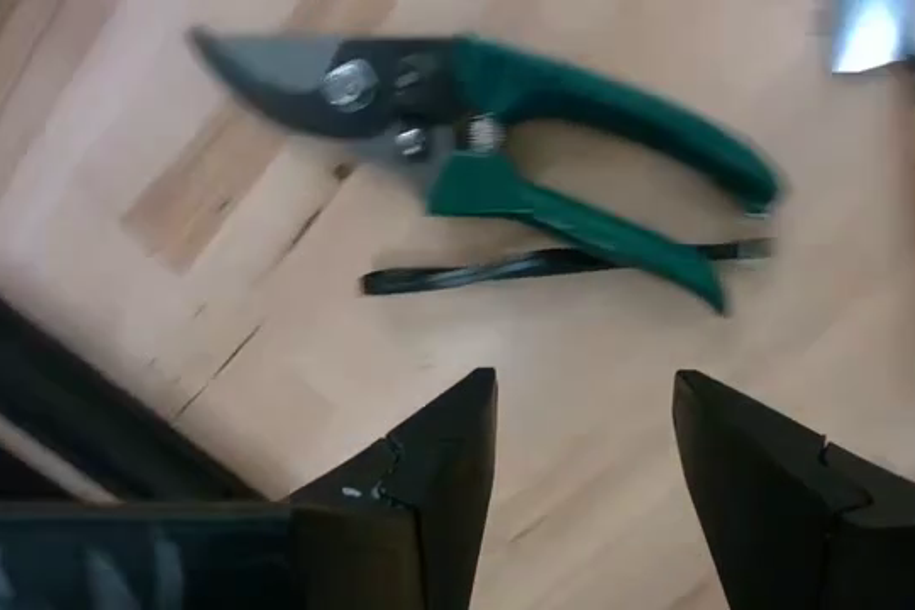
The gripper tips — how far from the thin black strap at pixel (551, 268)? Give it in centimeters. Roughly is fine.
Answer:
6 centimeters
